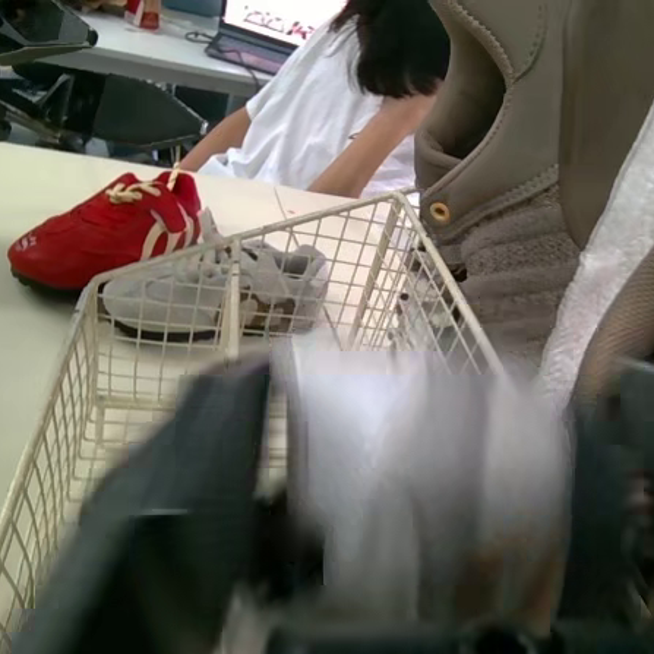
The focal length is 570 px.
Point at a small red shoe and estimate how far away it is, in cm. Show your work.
Location: (110, 227)
Opposite edges: (12, 268), (198, 192)
Apparent span = √((198 - 12)² + (268 - 192)²) = 201 px
Physical span ≈ 16.1 cm
Depth = focal length × physical span / apparent span = 570 × 16.1 / 201 = 45.7 cm
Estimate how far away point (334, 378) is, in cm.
9.0
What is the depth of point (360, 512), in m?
0.076
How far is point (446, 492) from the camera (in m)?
0.079
